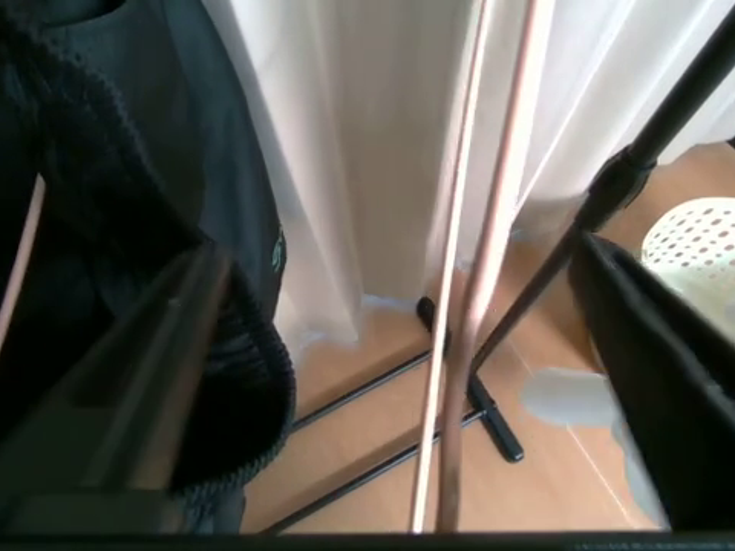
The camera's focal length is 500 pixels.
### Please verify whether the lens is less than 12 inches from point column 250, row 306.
Yes

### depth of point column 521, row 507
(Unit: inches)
41.3 inches

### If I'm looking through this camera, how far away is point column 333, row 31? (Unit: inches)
19.4 inches

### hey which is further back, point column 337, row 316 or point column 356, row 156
Point column 337, row 316

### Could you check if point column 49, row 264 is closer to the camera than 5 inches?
No

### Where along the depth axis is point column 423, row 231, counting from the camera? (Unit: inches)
33.3 inches

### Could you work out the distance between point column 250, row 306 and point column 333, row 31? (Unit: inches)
14.9 inches

